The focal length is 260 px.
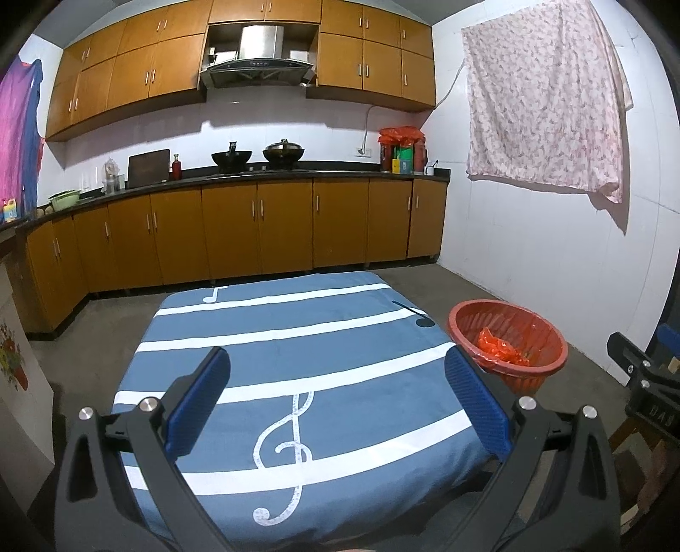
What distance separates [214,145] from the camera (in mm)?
1787

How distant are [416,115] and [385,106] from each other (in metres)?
0.355

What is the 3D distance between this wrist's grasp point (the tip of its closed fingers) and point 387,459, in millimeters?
183

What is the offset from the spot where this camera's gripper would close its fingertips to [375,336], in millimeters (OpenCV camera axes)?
(62, 64, 300)

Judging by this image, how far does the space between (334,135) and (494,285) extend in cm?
182.3

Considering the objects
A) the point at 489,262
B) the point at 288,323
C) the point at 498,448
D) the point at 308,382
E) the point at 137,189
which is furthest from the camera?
the point at 489,262

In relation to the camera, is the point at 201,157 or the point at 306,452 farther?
the point at 201,157

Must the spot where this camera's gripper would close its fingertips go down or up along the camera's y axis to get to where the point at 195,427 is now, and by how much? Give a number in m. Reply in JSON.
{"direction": "down", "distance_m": 0.017}

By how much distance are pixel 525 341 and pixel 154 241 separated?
1.983m

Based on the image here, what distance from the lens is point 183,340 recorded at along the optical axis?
15.32 inches

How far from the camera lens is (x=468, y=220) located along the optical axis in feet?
6.038

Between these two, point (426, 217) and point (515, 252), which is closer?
point (515, 252)

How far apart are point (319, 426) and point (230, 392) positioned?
12.7 cm

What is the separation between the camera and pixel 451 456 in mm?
212

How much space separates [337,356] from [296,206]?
1479 mm

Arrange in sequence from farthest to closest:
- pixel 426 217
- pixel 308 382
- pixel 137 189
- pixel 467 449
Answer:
pixel 426 217 > pixel 137 189 > pixel 308 382 > pixel 467 449

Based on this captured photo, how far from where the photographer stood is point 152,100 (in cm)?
122.2

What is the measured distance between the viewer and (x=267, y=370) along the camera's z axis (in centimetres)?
34.3

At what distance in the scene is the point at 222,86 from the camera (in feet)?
5.180

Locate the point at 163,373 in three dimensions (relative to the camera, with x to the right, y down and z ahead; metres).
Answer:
(-0.265, 0.144, 0.309)

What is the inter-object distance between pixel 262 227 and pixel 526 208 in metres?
1.746

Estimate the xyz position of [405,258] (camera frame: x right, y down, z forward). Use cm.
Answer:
(56.1, -15.9, 215.2)

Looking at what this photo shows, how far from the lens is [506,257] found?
1.538 meters

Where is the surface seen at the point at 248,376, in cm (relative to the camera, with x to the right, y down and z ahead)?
(-12.5, 13.7, 32.7)

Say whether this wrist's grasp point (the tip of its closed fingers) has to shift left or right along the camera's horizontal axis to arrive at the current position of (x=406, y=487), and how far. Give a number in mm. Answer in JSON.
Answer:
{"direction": "right", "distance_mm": 66}

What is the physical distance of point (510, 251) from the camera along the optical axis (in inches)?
58.75

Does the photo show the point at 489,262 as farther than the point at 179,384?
Yes
